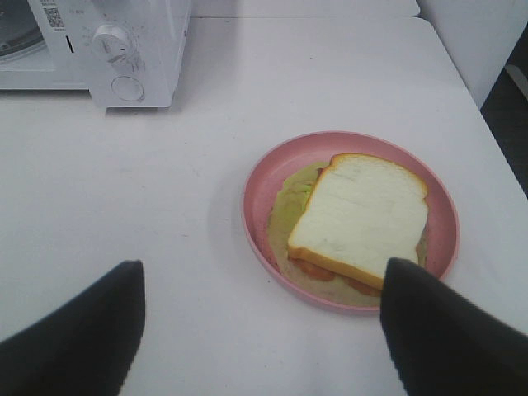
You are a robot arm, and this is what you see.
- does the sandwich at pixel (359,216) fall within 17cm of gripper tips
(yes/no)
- no
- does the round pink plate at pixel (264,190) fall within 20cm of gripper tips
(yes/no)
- no
